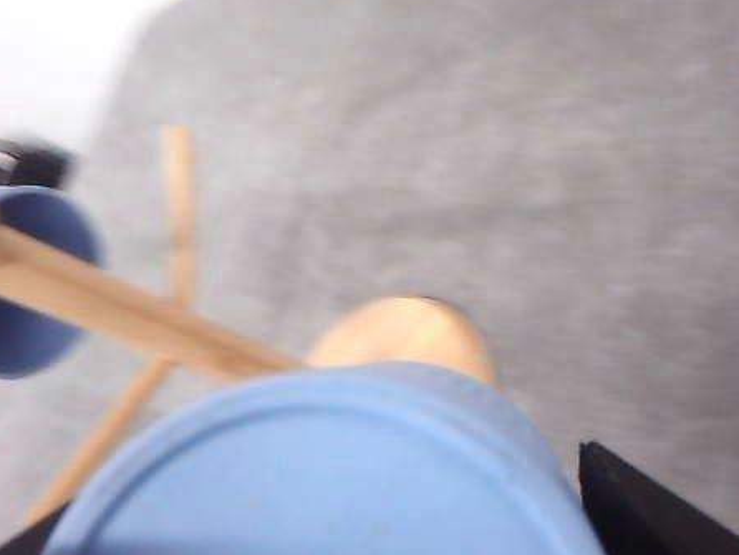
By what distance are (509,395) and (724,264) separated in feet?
0.369

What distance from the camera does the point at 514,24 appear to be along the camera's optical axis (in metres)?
0.480

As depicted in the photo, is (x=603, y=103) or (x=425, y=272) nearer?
(x=603, y=103)

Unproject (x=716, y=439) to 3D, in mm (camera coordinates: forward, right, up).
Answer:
(286, 132, -62)

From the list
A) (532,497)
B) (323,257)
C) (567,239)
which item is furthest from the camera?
(323,257)

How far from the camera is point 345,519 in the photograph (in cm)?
6.5

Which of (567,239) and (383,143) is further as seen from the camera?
(383,143)

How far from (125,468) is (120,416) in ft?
0.840

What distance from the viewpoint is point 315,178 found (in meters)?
0.572

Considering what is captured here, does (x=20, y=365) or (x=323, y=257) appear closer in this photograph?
(x=20, y=365)

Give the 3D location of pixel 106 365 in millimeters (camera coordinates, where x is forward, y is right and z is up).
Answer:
(696, -244, -82)

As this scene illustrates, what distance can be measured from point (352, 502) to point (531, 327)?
0.315m

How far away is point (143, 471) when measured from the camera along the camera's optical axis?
69mm

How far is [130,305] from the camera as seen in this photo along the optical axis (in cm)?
30.2

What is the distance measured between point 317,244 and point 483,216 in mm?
147

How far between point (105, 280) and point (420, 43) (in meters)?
0.331

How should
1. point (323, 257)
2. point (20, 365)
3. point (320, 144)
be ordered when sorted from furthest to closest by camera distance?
point (320, 144) → point (323, 257) → point (20, 365)

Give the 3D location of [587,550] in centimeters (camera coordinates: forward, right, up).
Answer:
(6.5, 1.9, -2.4)

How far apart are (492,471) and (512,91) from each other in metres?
0.415

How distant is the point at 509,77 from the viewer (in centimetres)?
46.2

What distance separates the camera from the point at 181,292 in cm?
32.7

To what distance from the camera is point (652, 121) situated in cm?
37.1

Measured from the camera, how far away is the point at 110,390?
2.202ft
